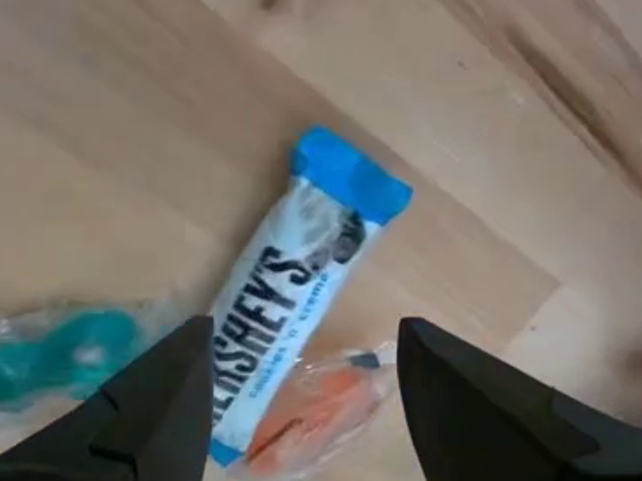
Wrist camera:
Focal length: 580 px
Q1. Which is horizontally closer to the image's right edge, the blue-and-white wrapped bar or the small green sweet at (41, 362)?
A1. The blue-and-white wrapped bar.

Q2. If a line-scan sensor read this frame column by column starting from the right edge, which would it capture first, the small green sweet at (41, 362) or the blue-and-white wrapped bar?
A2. The blue-and-white wrapped bar.

